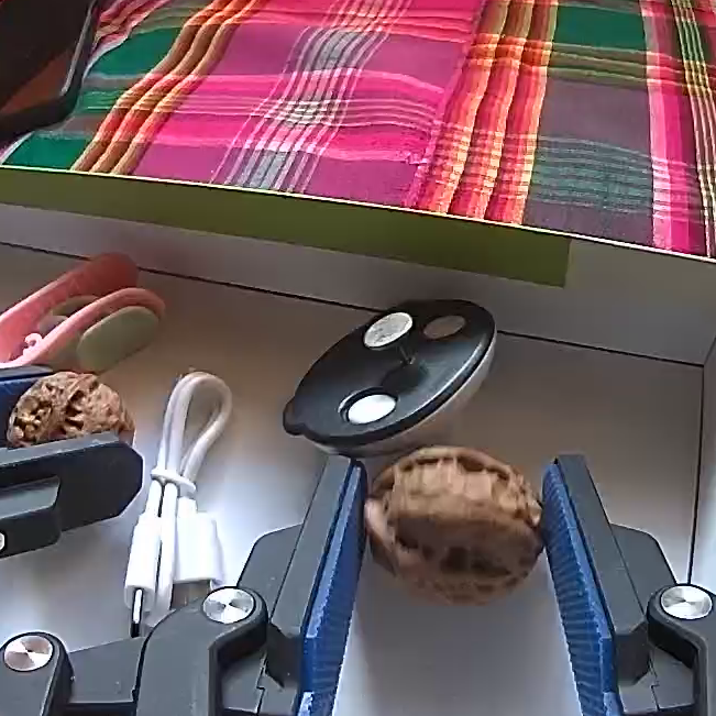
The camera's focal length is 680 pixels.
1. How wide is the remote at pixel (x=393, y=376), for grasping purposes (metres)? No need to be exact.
Just about 0.04 metres.
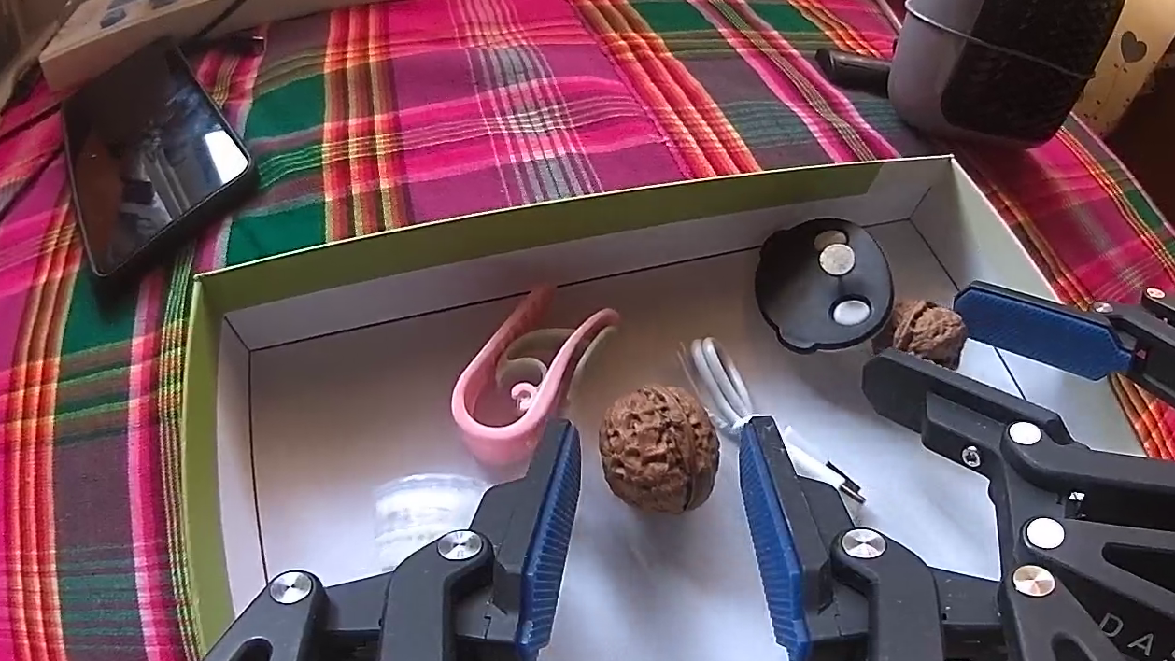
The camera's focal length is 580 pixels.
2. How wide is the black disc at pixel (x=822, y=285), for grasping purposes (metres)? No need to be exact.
Just about 0.04 metres.
